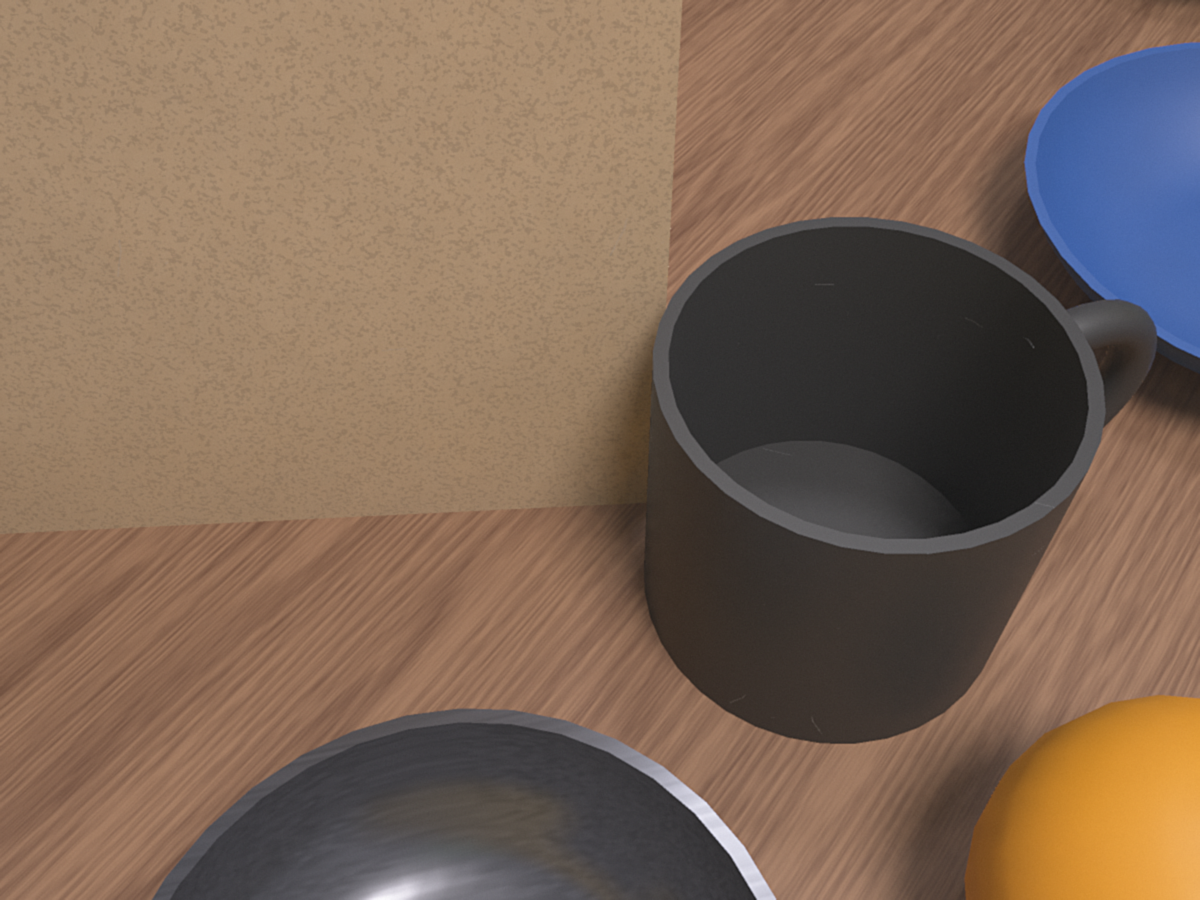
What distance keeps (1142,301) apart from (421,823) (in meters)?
0.247

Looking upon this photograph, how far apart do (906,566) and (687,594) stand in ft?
0.183

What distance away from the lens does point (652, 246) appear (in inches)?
9.32

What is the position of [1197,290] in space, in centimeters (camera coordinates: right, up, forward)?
(17.2, 4.6, 34.6)

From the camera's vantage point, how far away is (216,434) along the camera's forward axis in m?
0.275

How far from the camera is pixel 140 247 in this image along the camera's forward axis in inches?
9.04

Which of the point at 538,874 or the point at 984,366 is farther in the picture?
the point at 984,366

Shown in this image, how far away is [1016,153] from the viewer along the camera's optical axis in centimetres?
39.0

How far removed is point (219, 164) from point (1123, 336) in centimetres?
18.5

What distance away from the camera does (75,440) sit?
274 millimetres

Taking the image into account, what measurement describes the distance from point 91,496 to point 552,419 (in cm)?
11.5

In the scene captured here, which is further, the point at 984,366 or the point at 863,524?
the point at 863,524

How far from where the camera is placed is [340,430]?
0.908 ft

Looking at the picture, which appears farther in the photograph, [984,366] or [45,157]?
[984,366]

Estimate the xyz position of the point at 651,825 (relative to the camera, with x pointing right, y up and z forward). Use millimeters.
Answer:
(10, -73, 234)

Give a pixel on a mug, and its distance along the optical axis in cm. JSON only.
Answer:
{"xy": [870, 440], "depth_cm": 30.8}

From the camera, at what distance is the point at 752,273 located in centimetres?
25.8

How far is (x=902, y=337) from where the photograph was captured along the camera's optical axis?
27.7cm
